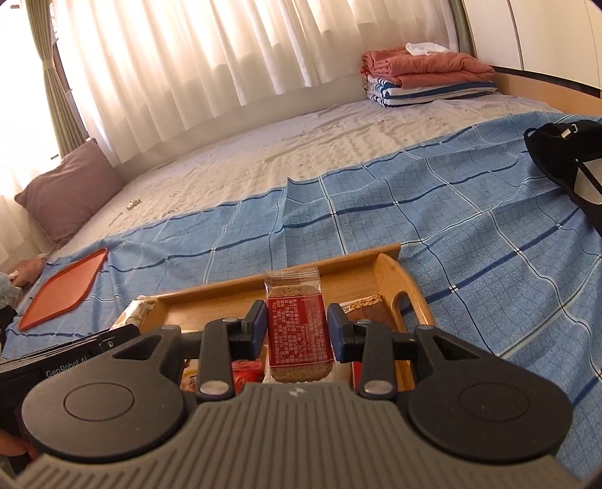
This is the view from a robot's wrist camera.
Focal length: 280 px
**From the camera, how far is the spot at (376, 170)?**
Roughly 58.0 centimetres

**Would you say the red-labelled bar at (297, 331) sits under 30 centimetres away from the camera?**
Yes

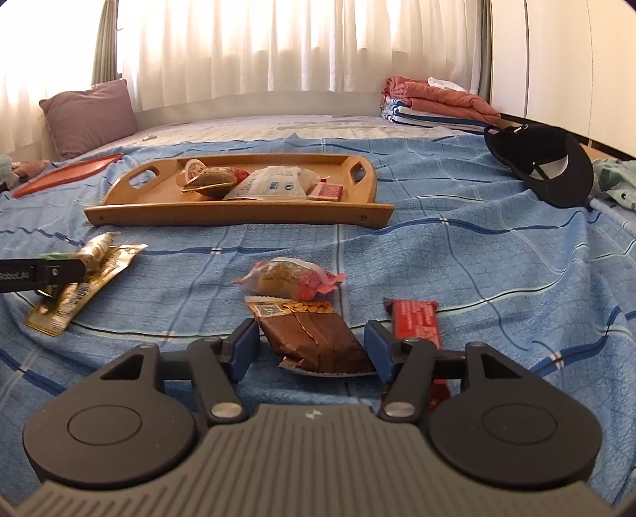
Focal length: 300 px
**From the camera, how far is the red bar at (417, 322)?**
Roughly 16.0 centimetres

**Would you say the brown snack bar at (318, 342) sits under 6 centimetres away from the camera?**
No

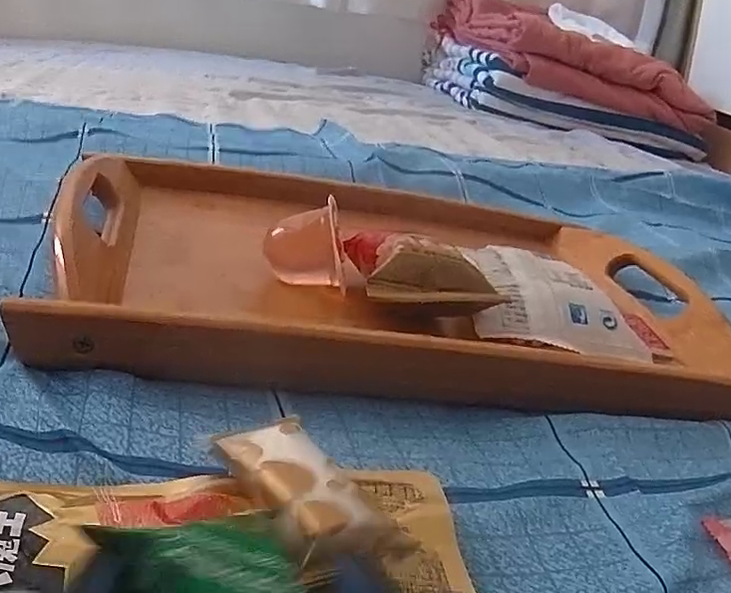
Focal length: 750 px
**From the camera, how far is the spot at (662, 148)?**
Roughly 149.1 centimetres

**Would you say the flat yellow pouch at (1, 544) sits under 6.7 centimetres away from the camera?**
No

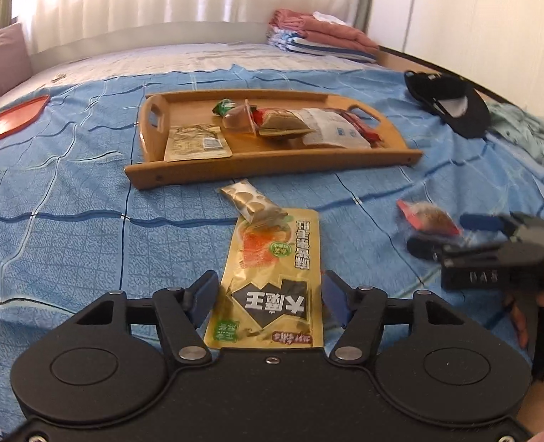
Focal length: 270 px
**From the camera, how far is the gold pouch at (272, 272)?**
Roughly 15.7 centimetres

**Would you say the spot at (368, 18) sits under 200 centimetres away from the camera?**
Yes

